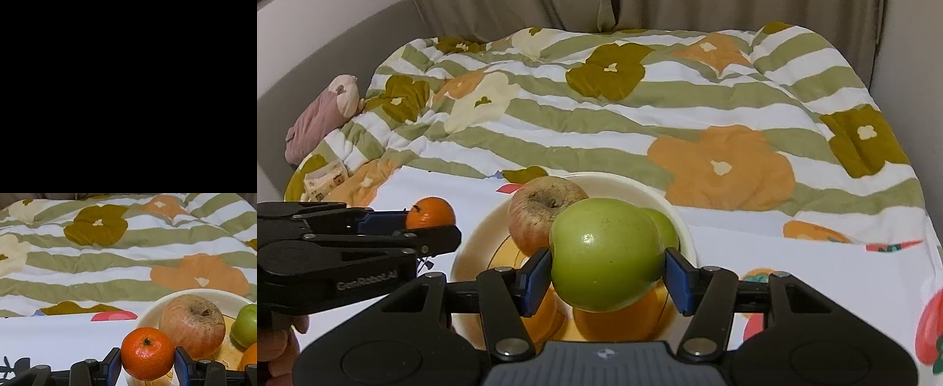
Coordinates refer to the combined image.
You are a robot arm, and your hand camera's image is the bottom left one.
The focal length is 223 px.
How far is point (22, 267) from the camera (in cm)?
65.4
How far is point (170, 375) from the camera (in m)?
0.238
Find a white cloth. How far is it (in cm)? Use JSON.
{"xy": [38, 343], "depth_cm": 26.9}
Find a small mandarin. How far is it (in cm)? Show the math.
Pixel: (147, 353)
Opposite edges: (146, 326), (149, 380)
Apparent span = √((149 − 146)² + (380 − 326)²) = 54 px
Physical span ≈ 3.5 cm
Depth = focal length × physical span ÷ apparent span = 223 × 3.5 ÷ 54 = 14.5 cm
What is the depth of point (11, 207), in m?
1.004
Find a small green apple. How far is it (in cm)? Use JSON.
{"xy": [252, 325], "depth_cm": 23.5}
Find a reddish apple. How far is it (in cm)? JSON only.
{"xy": [192, 323], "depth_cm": 21.1}
